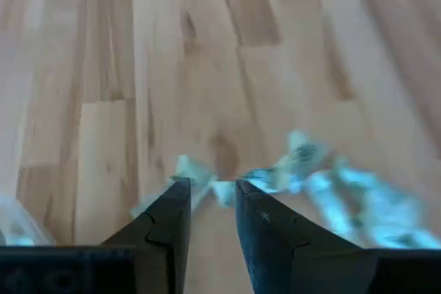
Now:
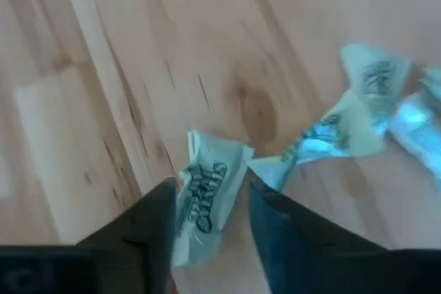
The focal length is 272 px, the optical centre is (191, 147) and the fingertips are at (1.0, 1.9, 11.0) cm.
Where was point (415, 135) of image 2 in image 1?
[319, 194]
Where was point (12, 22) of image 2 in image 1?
[95, 66]
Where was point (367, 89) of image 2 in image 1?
[295, 157]
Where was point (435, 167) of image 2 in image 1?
[327, 217]
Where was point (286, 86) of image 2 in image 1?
[249, 144]
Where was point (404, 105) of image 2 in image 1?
[317, 174]
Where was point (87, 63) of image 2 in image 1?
[131, 99]
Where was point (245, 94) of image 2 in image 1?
[221, 144]
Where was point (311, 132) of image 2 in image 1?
[255, 174]
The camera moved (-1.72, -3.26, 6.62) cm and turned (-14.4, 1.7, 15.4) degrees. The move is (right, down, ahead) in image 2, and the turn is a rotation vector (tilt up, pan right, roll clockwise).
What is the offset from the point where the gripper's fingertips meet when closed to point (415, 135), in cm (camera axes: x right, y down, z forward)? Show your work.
In image 1: (319, 194)
Lens distortion: small
Without the rotation = (319, 194) rotated by (14.4, -1.7, -15.4) degrees = (308, 92)
Parallax in x = 308 − 415 = -107 px
Pixels from centre = 308 − 191 = 117 px
Depth = (focal length × move right − pixels from centre × move ahead) ÷ parallax = (272 × (-1.72) − 117 × 6.62) ÷ (-107) = (-467.84 − 774.54) ÷ (-107) = -1242.38 ÷ (-107) = 11.6 cm
Right of the camera = (x − centre x) × depth ÷ focal length = (415 − 191) × 11.6 ÷ 272 = 9.6 cm
Down from the camera = (y − centre y) × depth ÷ focal length = (135 − 147) × 11.6 ÷ 272 = -0.5 cm
Offset = (right, down, depth) − fingertips = (9.6, -0.5, 11.6) − (1.0, 1.9, 11.0) = (8.6, -2.4, 0.6) cm
If I closed now, would that point be between the fingertips? no
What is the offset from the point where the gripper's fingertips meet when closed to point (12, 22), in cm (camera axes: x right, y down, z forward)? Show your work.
In image 1: (95, 66)
Lens distortion: small
Without the rotation = (95, 66) rotated by (14.4, -1.7, -15.4) degrees = (45, 18)
Parallax in x = 45 − 12 = 33 px
Pixels from centre = 45 − 191 = -146 px
Depth = (focal length × move right − pixels from centre × move ahead) ÷ parallax = (272 × (-1.72) − (-146) × 6.62) ÷ 33 = (-467.84 − (-966.52)) ÷ 33 = 498.68 ÷ 33 = 15.1 cm
Right of the camera ≈ -10.1 cm
Down from the camera ≈ -7.1 cm
Offset = (right, down, depth) − fingertips = (-10.1, -7.1, 15.1) − (1.0, 1.9, 11.0) = (-11.1, -9.0, 4.1) cm
If I closed now, would that point be between the fingertips? no
